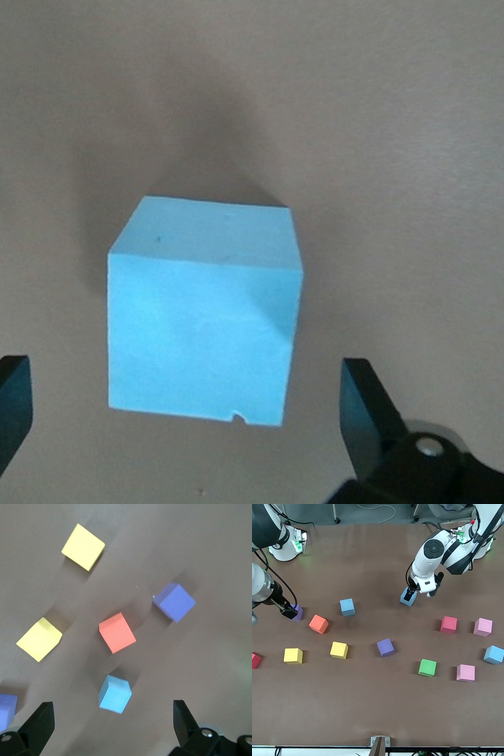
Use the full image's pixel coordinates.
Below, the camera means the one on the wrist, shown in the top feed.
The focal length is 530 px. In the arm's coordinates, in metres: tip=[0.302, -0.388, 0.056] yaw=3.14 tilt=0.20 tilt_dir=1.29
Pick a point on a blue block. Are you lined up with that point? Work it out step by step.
Blue block: pixel (204, 313)
Where the gripper would land: (188, 372)
Error right in the image ≈ 0.006 m
Error up in the image ≈ 0.022 m
Image right, in the arm's axes = (cos(yaw), sin(yaw)) = (cos(3.14), sin(3.14)) = (-1.000, 0.002)
Image up, in the arm's axes = (-sin(yaw), cos(yaw)) = (-0.002, -1.000)
Move = error right · image right + error up · image up = 0.006 · (-1.000, 0.002) + 0.022 · (-0.002, -1.000) = (-0.006, -0.022) m
New position = tip + move = (0.302, -0.388) + (-0.006, -0.022) = (0.296, -0.410) m
Distance to move = √((-0.006)² + (-0.022)²) = 0.023 m
Lined up (within 0.02 m)? 0.023 ≥ 0.02, so no
